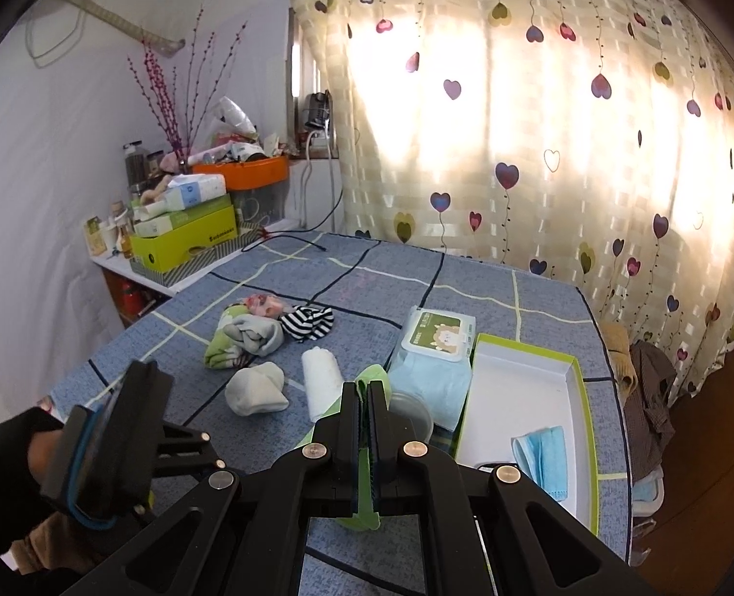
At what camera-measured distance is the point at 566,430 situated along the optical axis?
0.269m

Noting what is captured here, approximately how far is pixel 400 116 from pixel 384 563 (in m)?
0.778

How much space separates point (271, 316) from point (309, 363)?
106 millimetres

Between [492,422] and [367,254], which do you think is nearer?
[492,422]

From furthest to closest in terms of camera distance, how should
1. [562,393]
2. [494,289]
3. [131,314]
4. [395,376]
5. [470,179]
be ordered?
[131,314], [470,179], [494,289], [562,393], [395,376]

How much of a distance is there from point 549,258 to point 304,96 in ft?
2.766

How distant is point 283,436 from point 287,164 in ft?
2.619

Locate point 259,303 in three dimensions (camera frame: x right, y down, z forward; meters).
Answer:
(-0.152, 0.007, 0.405)

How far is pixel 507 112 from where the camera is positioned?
0.533m

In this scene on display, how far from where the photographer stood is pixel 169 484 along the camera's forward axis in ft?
0.662

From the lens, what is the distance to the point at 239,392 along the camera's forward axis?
26.9 cm

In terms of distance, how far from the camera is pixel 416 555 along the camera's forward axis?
0.563ft

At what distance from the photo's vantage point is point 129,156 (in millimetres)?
792

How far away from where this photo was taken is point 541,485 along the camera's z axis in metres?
0.193

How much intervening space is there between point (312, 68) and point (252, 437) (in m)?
0.991

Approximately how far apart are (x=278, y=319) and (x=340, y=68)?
0.589m

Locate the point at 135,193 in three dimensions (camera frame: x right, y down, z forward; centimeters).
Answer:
(-84.1, -39.8, 80.3)

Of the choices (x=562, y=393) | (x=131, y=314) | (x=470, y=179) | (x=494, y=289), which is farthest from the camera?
(x=131, y=314)

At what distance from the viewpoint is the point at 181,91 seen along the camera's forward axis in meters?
0.730

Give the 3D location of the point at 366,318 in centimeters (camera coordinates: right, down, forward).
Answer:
(-0.1, 3.1, 44.9)

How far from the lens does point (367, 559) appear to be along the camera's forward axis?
0.170 meters

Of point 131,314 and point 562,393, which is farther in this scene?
point 131,314
